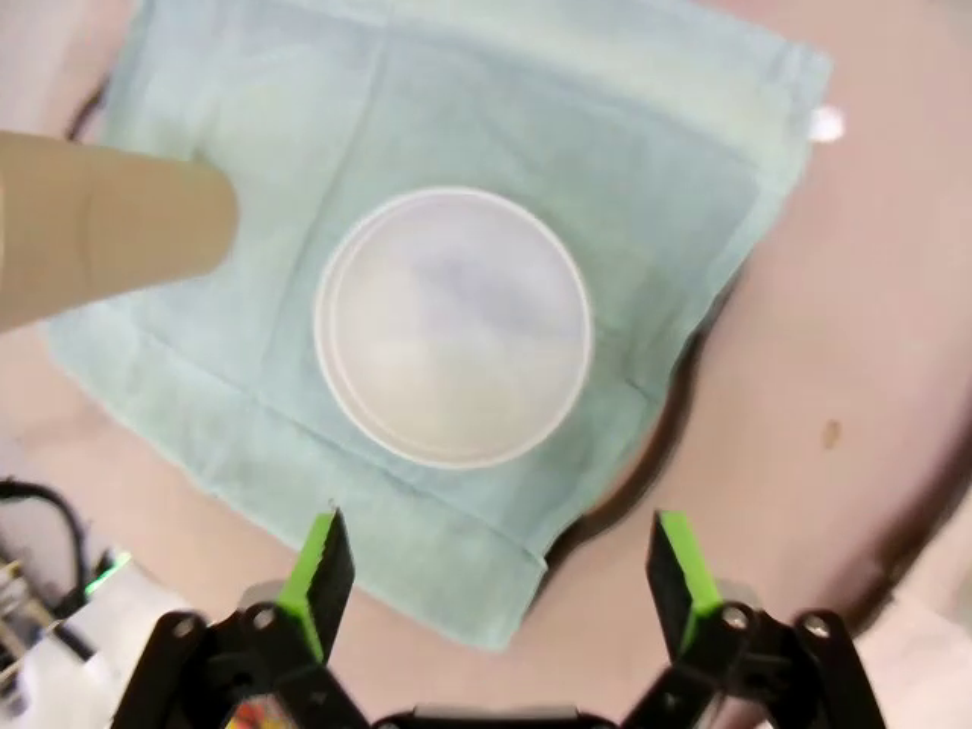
Find the true width of the white bowl. Measure in centimeters.
Answer: 12.4 centimetres
